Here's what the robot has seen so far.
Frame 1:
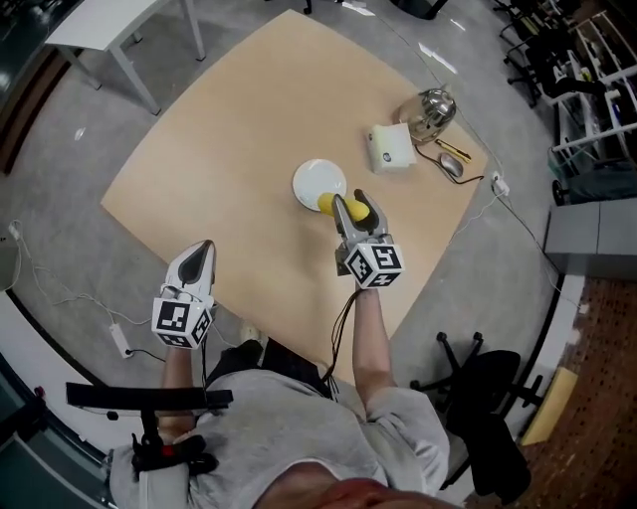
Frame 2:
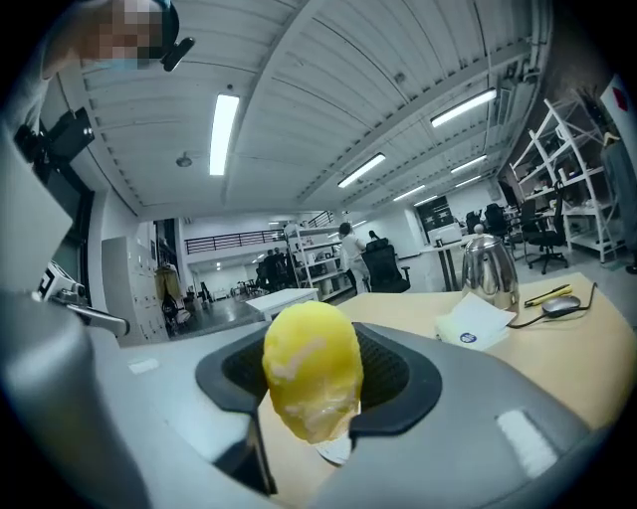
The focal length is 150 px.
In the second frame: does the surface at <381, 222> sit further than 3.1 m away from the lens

Yes.

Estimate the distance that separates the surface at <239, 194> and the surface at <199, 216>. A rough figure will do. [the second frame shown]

Approx. 1.1 m.

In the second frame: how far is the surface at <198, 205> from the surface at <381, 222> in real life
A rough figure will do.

Approx. 5.3 m.

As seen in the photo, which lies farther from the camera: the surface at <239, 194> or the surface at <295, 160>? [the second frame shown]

The surface at <239, 194>.

